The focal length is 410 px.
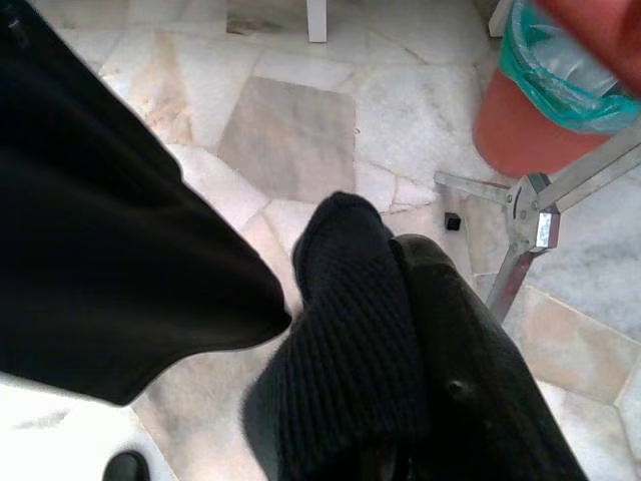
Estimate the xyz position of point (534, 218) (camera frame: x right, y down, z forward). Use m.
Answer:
(0.209, -0.016, 0.394)

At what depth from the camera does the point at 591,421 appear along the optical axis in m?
0.65

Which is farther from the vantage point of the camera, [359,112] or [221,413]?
[359,112]

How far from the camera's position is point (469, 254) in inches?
28.27

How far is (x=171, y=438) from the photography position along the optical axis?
2.062 ft

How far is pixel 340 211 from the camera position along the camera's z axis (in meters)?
0.09

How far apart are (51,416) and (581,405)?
2.789 feet

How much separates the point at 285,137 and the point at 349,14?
12.94 inches

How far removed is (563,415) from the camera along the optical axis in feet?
2.15

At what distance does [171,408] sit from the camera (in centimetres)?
64.2

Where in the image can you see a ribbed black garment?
(346, 342)

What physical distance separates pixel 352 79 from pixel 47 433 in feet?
2.71

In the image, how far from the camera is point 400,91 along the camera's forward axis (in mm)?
824

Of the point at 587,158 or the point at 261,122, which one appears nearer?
the point at 587,158

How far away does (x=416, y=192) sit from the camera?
75.3 cm

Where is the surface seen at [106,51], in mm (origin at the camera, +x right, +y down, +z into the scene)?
(-459, -394, 867)

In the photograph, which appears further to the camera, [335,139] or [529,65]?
[335,139]

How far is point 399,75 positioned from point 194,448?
780 mm
